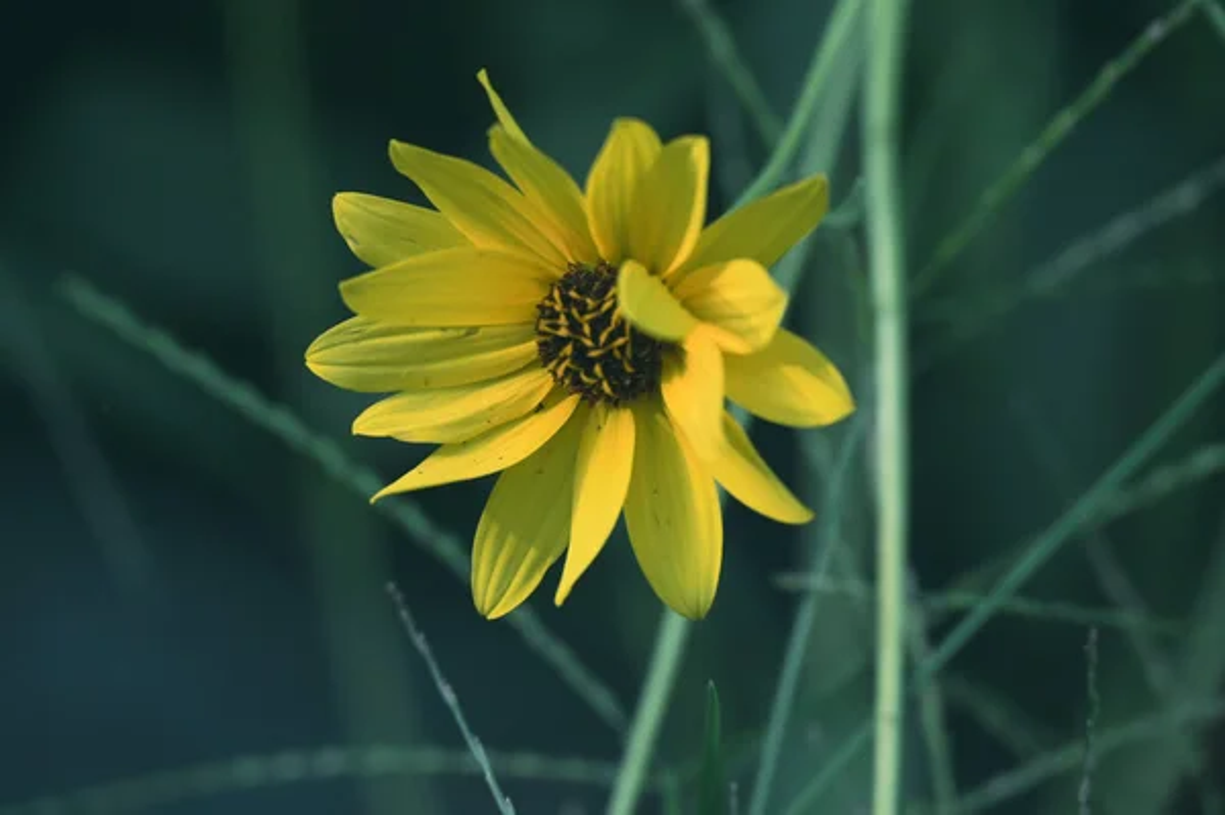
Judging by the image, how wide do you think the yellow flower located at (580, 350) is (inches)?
~2.6 in
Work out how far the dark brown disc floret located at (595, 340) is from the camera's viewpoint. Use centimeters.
~27.3 cm
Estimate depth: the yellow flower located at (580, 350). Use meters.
~0.274 m
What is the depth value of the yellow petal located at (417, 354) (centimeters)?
~27.2 cm
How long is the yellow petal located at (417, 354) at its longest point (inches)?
~1.1 in
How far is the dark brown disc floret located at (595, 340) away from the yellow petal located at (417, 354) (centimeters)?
~2.2 cm
